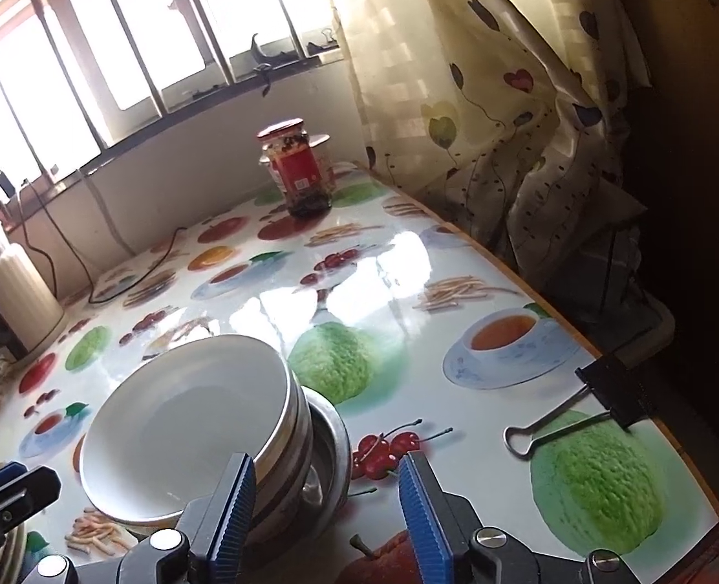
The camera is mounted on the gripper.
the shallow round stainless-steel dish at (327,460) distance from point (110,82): 85.0 cm.
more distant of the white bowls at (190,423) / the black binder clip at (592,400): The black binder clip.
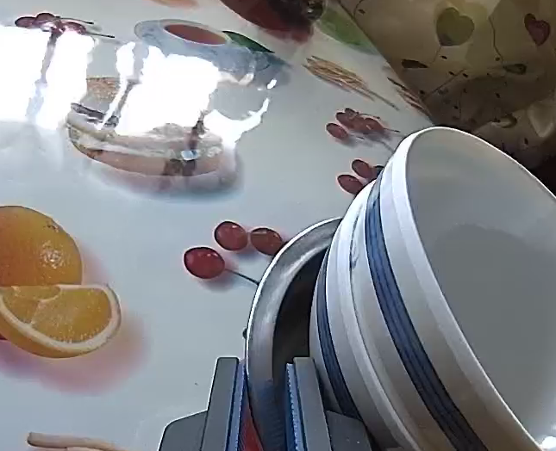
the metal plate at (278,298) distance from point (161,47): 27.6 cm.
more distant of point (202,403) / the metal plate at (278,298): Point (202,403).
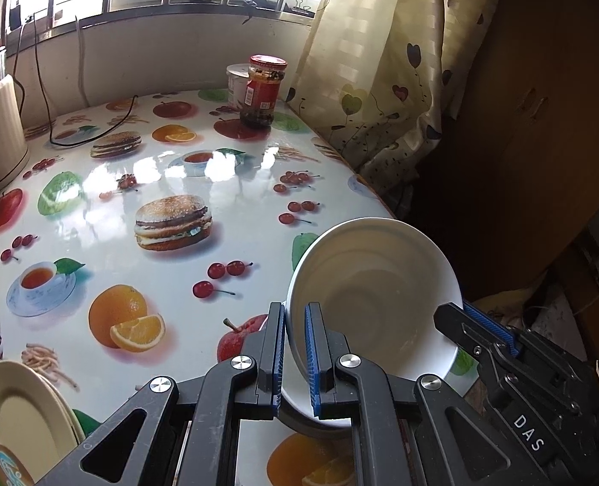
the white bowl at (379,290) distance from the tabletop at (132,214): 28.1 cm.
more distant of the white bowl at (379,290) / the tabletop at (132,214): The tabletop.
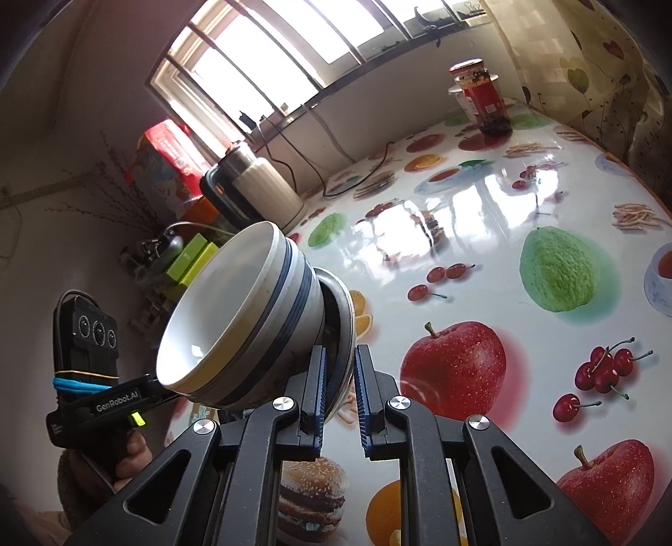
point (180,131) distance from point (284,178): 41.5 cm.
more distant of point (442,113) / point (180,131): Point (180,131).
